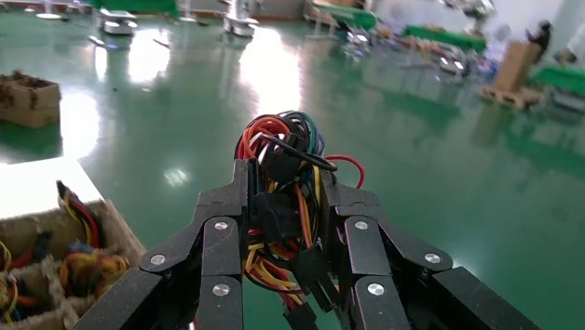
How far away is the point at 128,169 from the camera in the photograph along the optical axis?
248.3cm

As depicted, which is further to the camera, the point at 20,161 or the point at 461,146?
the point at 461,146

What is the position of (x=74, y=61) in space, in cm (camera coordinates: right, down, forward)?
(-228.2, -108.6, 406.9)

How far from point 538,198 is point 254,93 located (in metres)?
2.74

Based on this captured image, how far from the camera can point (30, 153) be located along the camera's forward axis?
2.40 meters

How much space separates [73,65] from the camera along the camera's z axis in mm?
3983

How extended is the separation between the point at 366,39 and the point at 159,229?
6.94 m

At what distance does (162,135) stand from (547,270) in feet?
8.73

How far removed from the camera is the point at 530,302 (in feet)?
7.20

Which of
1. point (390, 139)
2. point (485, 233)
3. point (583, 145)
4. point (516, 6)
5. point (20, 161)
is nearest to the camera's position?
point (20, 161)

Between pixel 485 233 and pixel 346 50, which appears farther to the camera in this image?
pixel 346 50

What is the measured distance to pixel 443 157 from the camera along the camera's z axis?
12.360 feet

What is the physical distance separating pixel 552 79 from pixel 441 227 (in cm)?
420.5

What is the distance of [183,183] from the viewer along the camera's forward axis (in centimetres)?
249.2

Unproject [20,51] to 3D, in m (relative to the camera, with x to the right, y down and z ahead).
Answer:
(-2.880, -1.205, 4.040)

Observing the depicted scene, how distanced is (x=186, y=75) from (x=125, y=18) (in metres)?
1.92

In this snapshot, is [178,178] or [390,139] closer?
[178,178]

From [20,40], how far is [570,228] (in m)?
5.58

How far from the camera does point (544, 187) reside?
11.895 ft

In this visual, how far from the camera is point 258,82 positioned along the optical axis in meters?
4.72

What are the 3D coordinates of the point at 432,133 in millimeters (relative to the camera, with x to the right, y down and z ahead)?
(1418, -322, 4296)

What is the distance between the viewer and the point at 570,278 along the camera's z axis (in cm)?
247.6

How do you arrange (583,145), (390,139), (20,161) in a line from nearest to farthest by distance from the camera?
(20,161), (390,139), (583,145)
